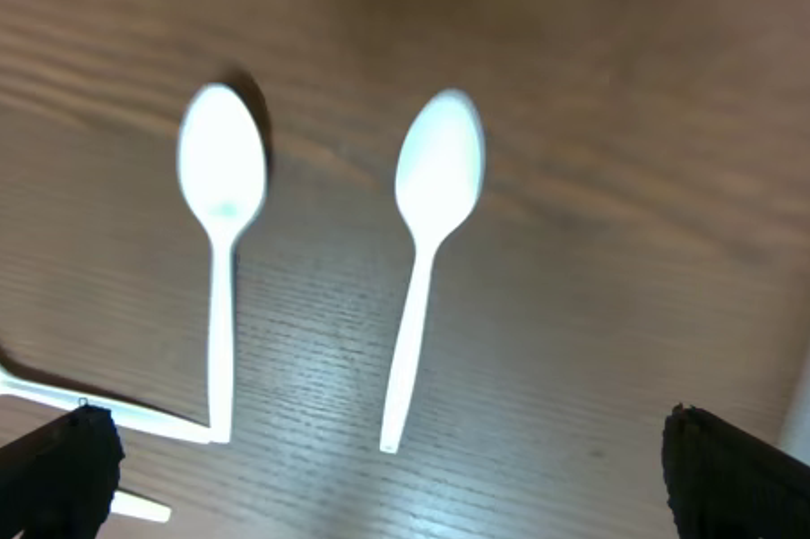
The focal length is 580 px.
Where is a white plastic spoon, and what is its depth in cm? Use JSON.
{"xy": [223, 171], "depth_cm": 25.5}
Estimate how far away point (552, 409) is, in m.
0.274
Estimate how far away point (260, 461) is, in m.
0.286
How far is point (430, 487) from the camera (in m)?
0.284
